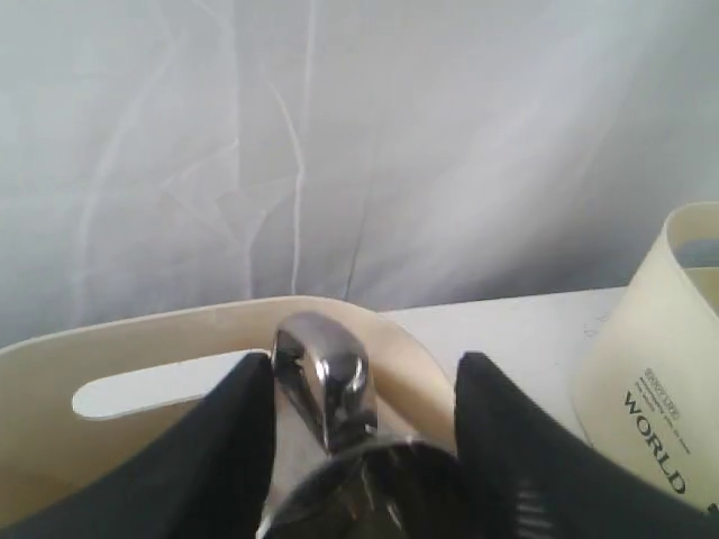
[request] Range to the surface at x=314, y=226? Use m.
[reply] Roughly 0.412 m from the viewpoint.
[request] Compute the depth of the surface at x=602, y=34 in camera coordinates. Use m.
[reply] That's 0.352 m.
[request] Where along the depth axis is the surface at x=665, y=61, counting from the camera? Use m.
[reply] Approximately 0.378 m.
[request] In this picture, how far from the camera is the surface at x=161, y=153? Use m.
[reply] Roughly 0.357 m from the viewpoint.
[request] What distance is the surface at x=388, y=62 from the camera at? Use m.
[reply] About 0.334 m from the camera.
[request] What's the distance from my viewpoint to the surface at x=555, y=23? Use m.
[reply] Approximately 0.335 m.
